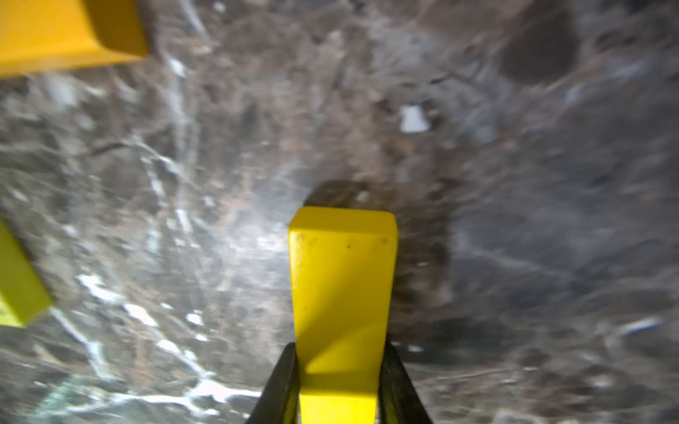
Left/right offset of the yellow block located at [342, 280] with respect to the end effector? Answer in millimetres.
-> 1 millimeter right
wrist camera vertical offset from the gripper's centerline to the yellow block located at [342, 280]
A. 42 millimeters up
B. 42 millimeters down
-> A
